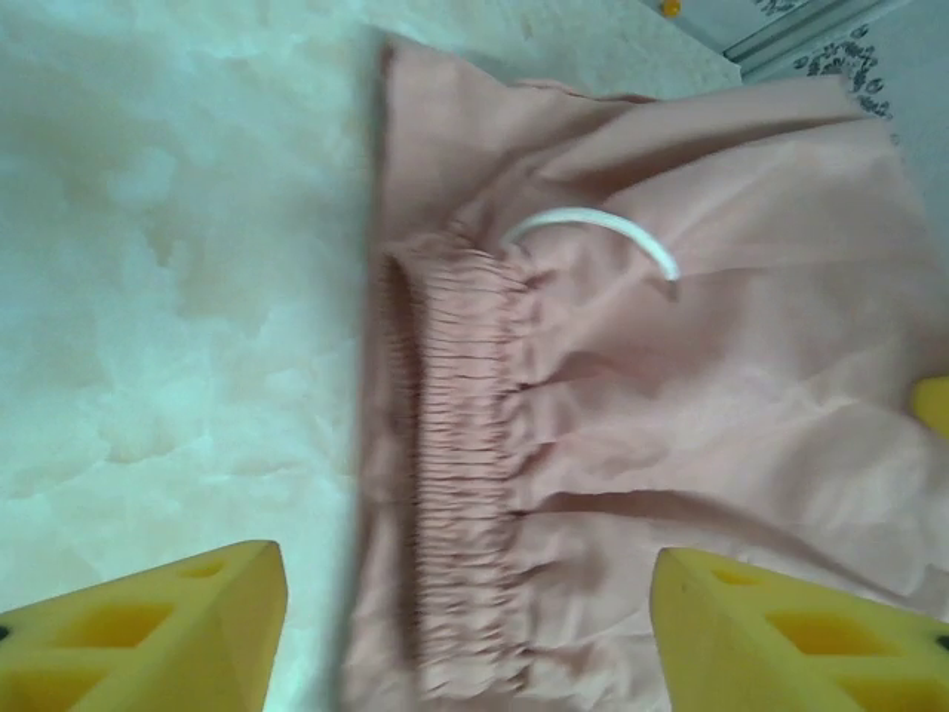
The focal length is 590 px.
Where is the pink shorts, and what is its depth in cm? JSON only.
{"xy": [669, 416], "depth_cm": 22.4}
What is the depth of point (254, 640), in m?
0.08
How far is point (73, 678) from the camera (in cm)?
5.9
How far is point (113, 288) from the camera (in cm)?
17.9
